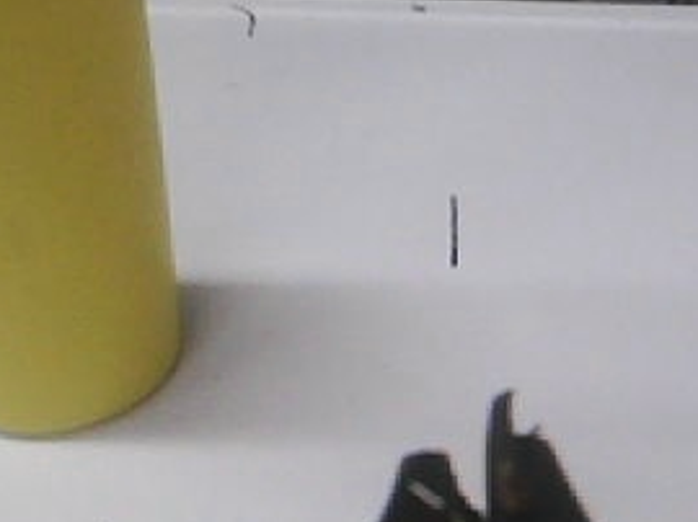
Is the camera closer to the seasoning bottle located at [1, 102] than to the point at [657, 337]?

yes

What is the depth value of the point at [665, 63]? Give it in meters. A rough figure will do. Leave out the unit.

0.48

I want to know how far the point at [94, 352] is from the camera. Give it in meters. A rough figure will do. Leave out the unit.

0.32

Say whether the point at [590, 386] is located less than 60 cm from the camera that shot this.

yes

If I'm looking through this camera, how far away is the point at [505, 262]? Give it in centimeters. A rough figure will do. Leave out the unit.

39

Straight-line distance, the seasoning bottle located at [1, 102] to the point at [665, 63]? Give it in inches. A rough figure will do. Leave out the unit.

11

